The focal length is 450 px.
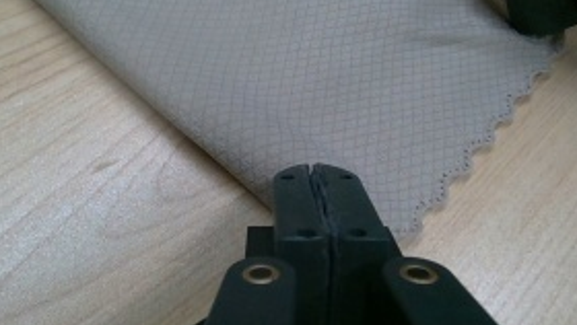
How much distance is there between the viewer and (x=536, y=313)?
0.371 ft

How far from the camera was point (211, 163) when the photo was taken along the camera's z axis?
0.104 meters

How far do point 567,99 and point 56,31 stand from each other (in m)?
0.162

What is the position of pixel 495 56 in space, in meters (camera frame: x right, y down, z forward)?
(0.069, -0.035, 0.152)

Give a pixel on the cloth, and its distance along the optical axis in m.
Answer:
(295, 35), 0.125 m

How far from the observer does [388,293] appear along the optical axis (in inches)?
2.58

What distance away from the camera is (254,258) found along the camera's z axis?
0.072m

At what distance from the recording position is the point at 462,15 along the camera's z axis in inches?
6.23

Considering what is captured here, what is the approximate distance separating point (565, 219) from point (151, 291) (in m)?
0.114

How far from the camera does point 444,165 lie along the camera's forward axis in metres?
0.121

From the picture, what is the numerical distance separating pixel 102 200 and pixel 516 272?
0.106 m

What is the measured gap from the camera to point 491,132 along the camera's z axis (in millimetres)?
138

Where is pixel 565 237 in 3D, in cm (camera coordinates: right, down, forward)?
(7.6, 2.1, 12.6)

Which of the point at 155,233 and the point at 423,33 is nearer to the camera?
the point at 155,233

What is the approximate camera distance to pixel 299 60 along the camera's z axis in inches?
4.75

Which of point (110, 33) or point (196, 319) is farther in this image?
point (110, 33)

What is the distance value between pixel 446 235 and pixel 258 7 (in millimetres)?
81

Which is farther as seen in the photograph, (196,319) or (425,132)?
(425,132)
